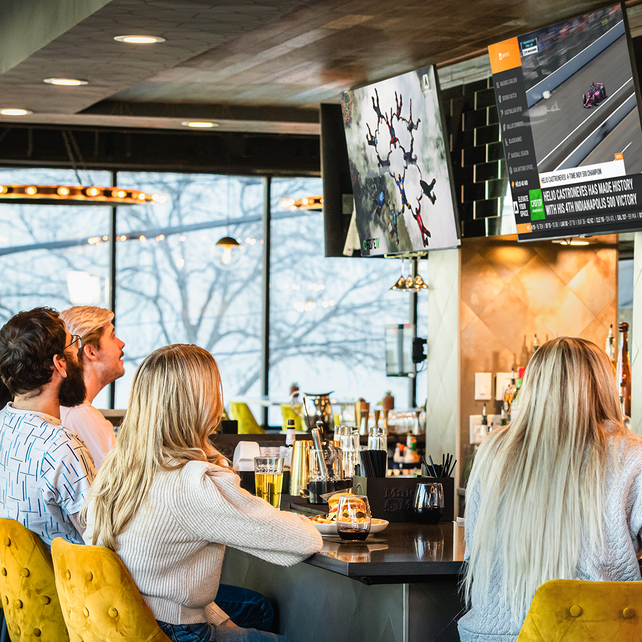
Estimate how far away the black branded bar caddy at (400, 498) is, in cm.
508.9
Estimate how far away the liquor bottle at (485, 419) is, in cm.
895.0
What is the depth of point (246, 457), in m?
6.450
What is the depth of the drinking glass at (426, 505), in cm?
500.0
